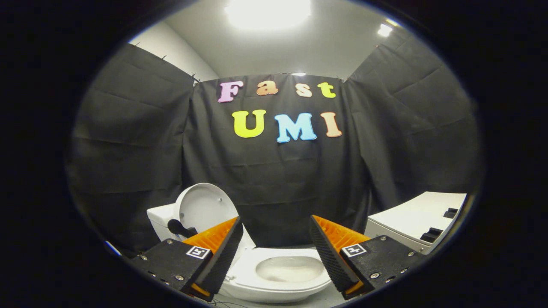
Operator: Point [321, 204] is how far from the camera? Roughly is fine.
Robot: 111 centimeters
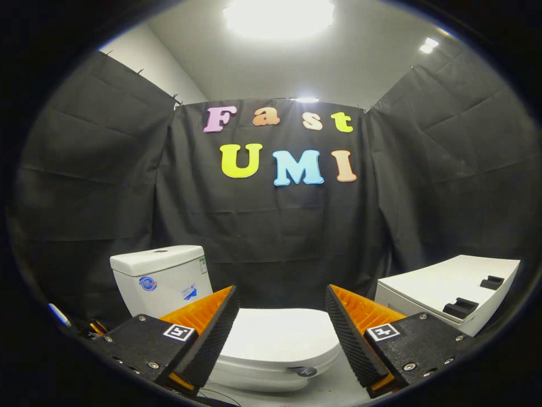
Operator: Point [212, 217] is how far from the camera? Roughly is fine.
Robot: 118 centimeters
